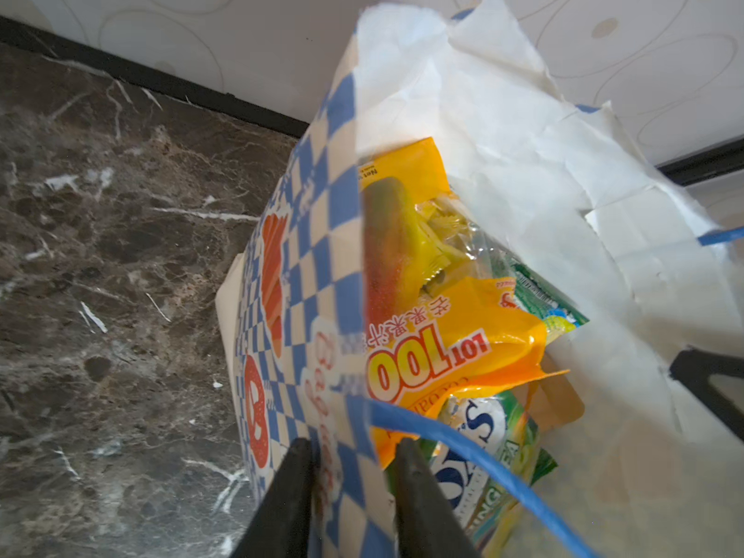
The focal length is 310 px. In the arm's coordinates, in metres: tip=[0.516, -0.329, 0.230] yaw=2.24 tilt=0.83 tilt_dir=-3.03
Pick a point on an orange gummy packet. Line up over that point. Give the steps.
Orange gummy packet: pixel (453, 348)
Going straight down, the gripper lands at: (226, 389)
Gap right in the image ≈ 0.069 m
Gap up in the image ≈ 0.031 m
Image right, in the arm's axes = (cos(yaw), sin(yaw)) = (cos(2.24), sin(2.24)) = (-0.620, 0.784)
Image up, in the arm's axes = (-sin(yaw), cos(yaw)) = (-0.784, -0.620)
Move = gap right * image right + gap up * image up = 0.069 * (-0.620, 0.784) + 0.031 * (-0.784, -0.620) = (-0.067, 0.035) m
Target = tip + move = (0.516, -0.329) + (-0.067, 0.035) = (0.449, -0.294) m
Distance to move = sqrt((-0.067)^2 + 0.035^2) = 0.076 m
Lined up before the move (within 0.02 m)? 0.076 >= 0.02, so no
